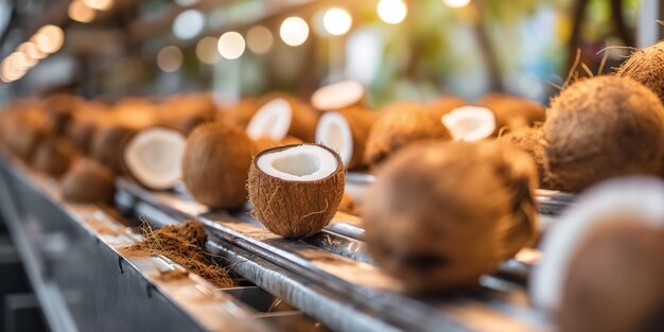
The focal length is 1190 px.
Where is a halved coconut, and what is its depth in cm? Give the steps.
Position in the image: (296, 189)
Edge pixels: (255, 215), (341, 160)
Size in the image = √((341 - 255)² + (215 - 160)²) = 102 px
Real size ≈ 10.1 cm
Depth = focal length × real size / size in the image = 1190 × 10.1 / 102 = 117.8 cm
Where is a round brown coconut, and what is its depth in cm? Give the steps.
Position in the image: (449, 212)
Edge pixels: (368, 246), (534, 178)
Size in the image = √((534 - 368)² + (246 - 178)²) = 179 px
Real size ≈ 13.3 cm
Depth = focal length × real size / size in the image = 1190 × 13.3 / 179 = 88.4 cm
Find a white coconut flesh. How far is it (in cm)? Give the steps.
Position in the image: (299, 163)
Edge pixels: (256, 163), (337, 163)
Size in the image = 337 - 256 = 81 px
Real size ≈ 8.3 cm
Depth = focal length × real size / size in the image = 1190 × 8.3 / 81 = 121.9 cm
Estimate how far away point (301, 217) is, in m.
1.170
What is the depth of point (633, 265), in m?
0.788
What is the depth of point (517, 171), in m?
0.954
